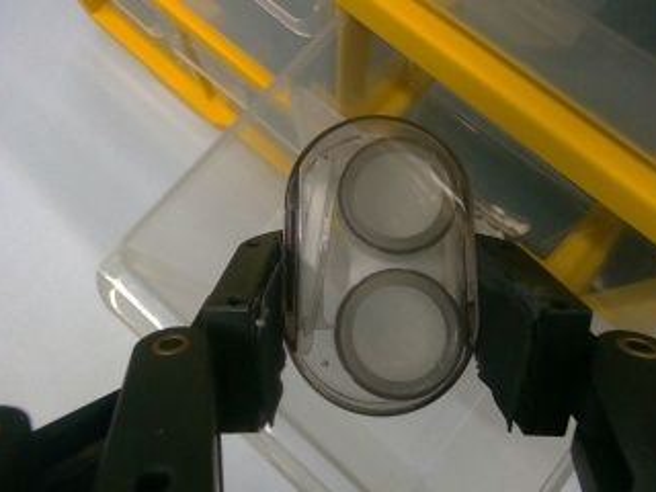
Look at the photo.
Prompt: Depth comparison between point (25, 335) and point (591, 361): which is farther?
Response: point (25, 335)

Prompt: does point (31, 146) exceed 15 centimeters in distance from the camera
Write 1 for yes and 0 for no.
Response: 1

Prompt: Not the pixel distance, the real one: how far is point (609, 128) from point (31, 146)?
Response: 37.9 centimeters

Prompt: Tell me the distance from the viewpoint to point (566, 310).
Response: 6.9 centimeters

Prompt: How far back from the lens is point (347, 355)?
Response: 8.4 centimeters

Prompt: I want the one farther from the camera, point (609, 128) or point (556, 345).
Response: point (609, 128)

